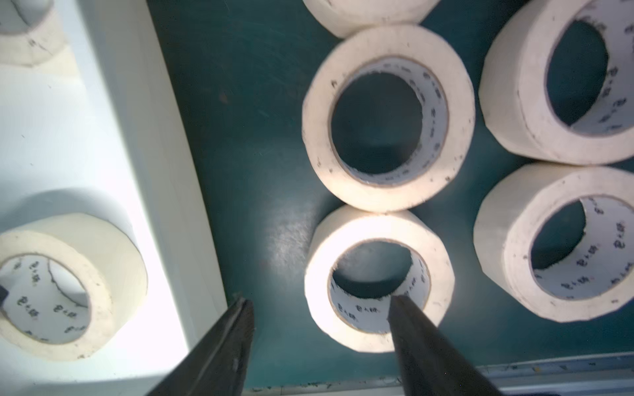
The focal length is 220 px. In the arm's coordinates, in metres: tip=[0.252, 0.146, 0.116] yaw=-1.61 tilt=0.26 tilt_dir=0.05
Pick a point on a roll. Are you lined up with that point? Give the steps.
Roll: at (404, 51)
Spot straight below the gripper: (319, 240)
Offset right in the image ≈ 0.053 m
Offset up in the image ≈ 0.124 m
Image right, in the arm's axes = (cos(yaw), sin(yaw)) = (cos(-1.61), sin(-1.61)) = (-0.039, -0.999)
Image up, in the arm's axes = (-sin(yaw), cos(yaw)) = (0.999, -0.039)
Move = offset right × image right + offset up × image up = 0.053 × (-0.039, -0.999) + 0.124 × (0.999, -0.039) = (0.122, -0.058) m
New position = tip + move = (0.252, 0.146) + (0.122, -0.058) = (0.374, 0.088) m
Distance to move = √(0.122² + (-0.058)²) = 0.135 m
Lined up (within 0.02 m)? 0.135 ≥ 0.02, so no
